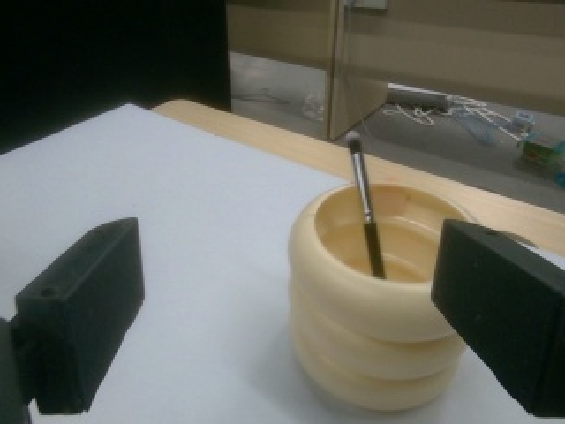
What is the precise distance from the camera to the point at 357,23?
1409mm

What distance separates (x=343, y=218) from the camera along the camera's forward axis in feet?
0.77

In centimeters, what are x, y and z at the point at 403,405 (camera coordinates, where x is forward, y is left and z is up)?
(21.3, -6.5, -10.5)

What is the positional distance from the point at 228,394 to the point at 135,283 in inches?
6.67

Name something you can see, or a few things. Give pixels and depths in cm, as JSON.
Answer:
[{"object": "cup", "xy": [373, 310], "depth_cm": 17.0}]

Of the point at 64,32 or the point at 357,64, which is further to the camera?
the point at 357,64

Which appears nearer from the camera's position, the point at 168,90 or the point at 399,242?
the point at 399,242

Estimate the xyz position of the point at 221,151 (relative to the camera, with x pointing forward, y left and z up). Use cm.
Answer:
(46.3, 7.5, 7.4)

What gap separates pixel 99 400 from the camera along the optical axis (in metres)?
0.22

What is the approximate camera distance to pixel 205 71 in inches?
47.97

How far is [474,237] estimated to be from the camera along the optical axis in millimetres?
89

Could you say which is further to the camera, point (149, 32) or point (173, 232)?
point (149, 32)

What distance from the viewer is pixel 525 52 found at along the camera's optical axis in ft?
3.89

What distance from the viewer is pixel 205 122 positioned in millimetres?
563

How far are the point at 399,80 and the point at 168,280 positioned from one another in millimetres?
1365

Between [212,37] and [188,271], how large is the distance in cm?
108.3

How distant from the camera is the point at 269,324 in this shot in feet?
0.89

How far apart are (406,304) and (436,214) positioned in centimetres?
8.0
